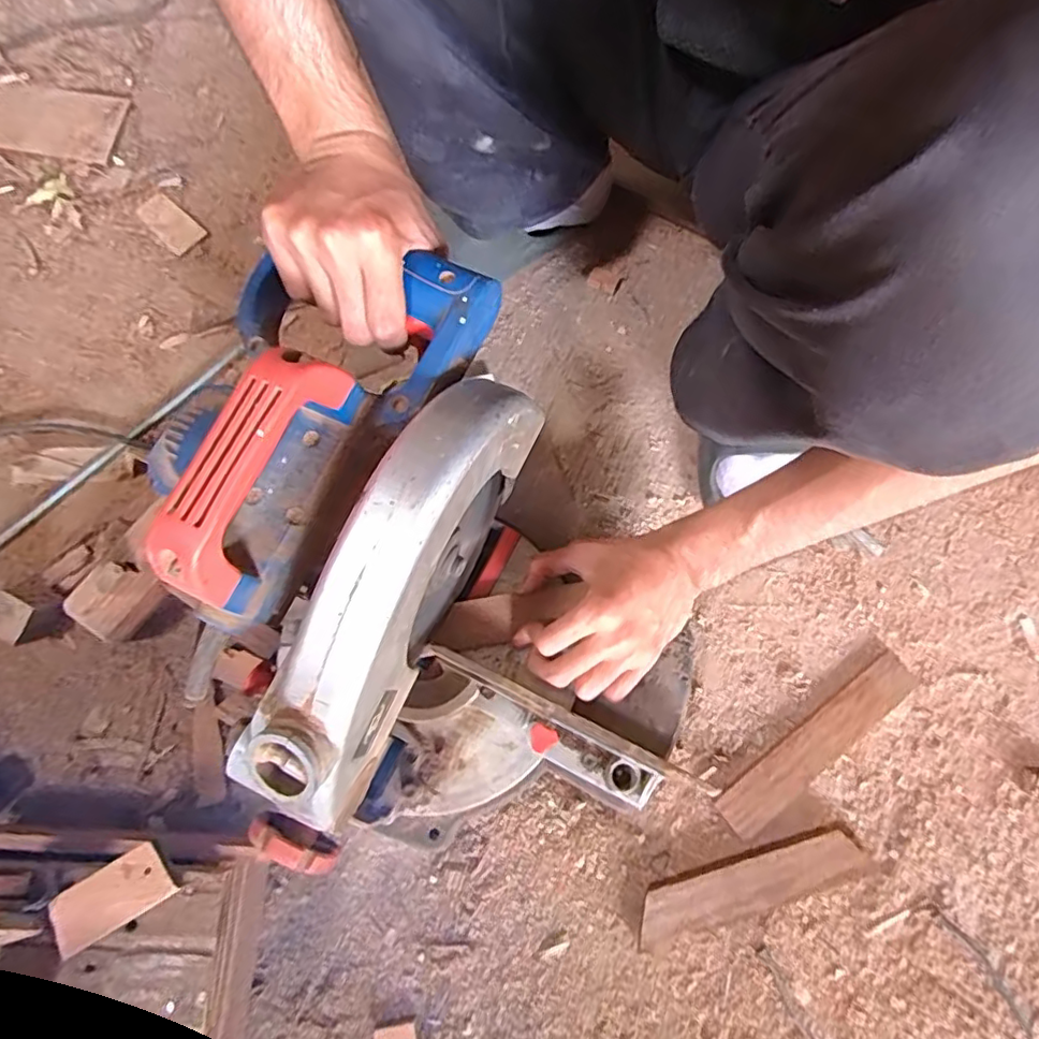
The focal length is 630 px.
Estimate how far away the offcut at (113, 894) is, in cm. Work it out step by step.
Opposite edges: (53, 934), (165, 864)
Real size: about 7.7 cm
Size in the image = sqrt((165 - 53)^2 + (934 - 864)^2) = 132 px
Depth = focal length * real size / size in the image = 630 * 7.7 / 132 = 36.8 cm
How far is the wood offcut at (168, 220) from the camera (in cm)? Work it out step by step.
Opposite edges: (143, 201), (194, 247)
Real size: about 7.0 cm
Size in the image = sqrt((194 - 143)^2 + (247 - 201)^2) = 69 px
Depth = focal length * real size / size in the image = 630 * 7.0 / 69 = 63.9 cm
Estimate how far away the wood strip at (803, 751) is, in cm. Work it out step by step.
Opposite edges: (724, 820), (898, 656)
Real size: about 18.7 cm
Size in the image = sqrt((898 - 724)^2 + (820 - 656)^2) = 239 px
Depth = focal length * real size / size in the image = 630 * 18.7 / 239 = 49.3 cm
